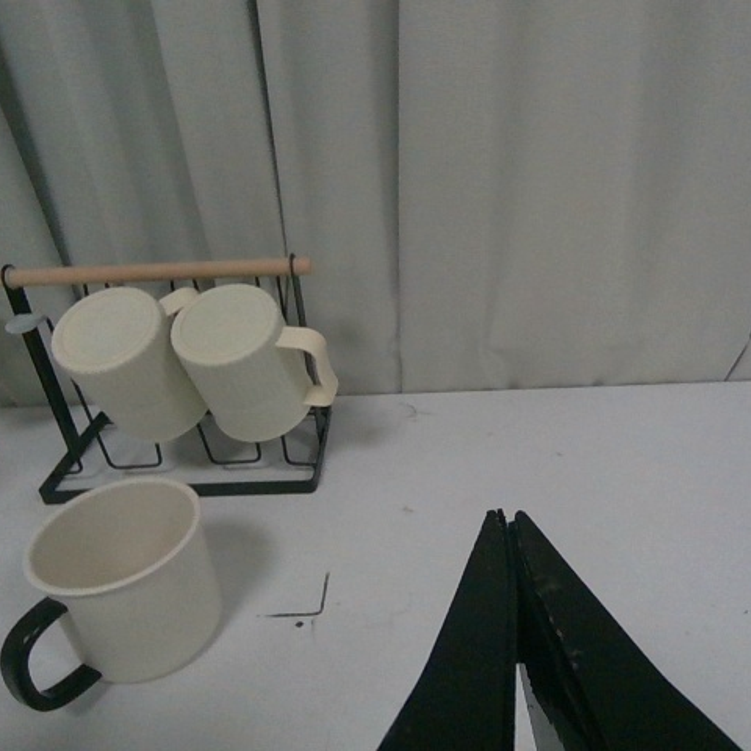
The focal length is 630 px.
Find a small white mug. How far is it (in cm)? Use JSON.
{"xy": [237, 348], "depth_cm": 41.2}
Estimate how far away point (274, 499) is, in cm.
50.7
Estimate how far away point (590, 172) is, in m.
0.503
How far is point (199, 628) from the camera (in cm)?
37.2
